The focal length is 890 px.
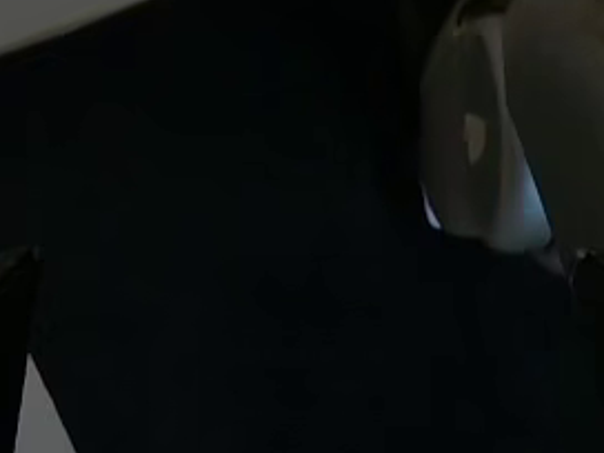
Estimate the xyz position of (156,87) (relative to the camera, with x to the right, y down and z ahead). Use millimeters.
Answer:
(-93, -89, 559)

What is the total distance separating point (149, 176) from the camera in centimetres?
57.8

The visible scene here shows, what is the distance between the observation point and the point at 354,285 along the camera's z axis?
0.620 m

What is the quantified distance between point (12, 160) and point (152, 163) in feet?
0.297

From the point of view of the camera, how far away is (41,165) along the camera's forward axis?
0.565m

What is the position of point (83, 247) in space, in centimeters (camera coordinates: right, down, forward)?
(-14.7, 1.4, 58.8)

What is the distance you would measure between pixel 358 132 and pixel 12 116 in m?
0.225

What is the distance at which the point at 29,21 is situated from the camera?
53.3 cm

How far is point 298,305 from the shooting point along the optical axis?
24.46 inches

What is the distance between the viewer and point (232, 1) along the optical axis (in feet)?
1.796

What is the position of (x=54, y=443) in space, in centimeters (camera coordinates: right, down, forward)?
(-18.0, 15.7, 63.9)

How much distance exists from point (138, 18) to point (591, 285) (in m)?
0.477

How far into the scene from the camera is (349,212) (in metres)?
0.603

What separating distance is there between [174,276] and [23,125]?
0.469 feet

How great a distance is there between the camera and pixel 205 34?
1.813 feet

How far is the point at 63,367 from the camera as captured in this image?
2.021ft
